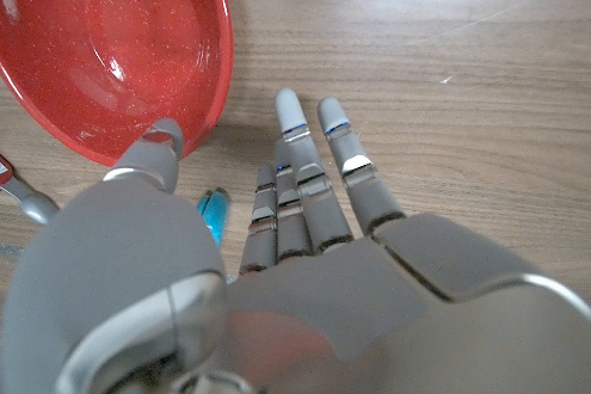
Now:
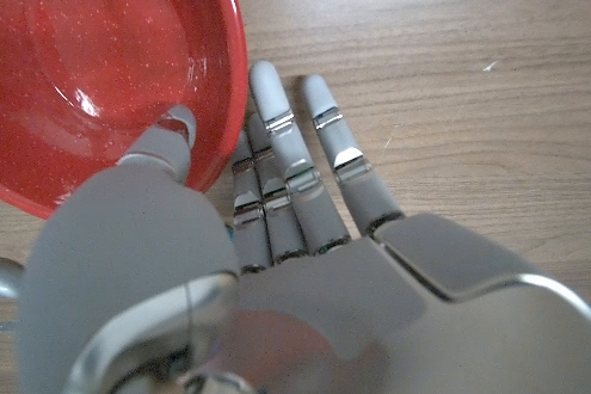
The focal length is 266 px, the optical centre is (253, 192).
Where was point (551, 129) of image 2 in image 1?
[503, 143]
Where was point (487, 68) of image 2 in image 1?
[444, 81]
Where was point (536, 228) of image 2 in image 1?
[494, 236]
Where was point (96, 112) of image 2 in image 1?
[124, 79]
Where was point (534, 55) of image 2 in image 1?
[485, 75]
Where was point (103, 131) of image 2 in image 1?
[128, 95]
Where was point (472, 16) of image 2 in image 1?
[430, 35]
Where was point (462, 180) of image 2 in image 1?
[424, 179]
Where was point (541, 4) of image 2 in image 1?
[489, 32]
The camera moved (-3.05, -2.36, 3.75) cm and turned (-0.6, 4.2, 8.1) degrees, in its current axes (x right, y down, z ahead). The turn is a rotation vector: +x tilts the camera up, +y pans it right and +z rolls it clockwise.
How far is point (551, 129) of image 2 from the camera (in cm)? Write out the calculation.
Same point in image 1: (503, 143)
Lens distortion: small
With the camera's turn undone = (503, 143) rotated by (0.6, -4.2, -8.1) degrees = (460, 112)
Parallax in x = 460 − 551 = -91 px
Pixels from centre = 460 − 253 = 207 px
Depth = (focal length × move right − pixels from centre × move ahead) / parallax = (266 × (-3.05) − 207 × 3.75) / (-91) = (-811.3 − 776.25) / (-91) = -1587.55 / (-91) = 17.4 cm
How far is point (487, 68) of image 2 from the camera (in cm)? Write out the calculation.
Same point in image 1: (444, 81)
Lens distortion: small, but non-square pixels can throw off triangulation
Depth ≈ 16.0 cm
